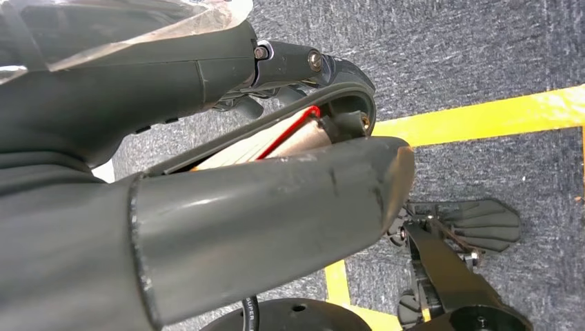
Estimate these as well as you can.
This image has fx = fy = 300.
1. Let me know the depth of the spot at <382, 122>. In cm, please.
59.7
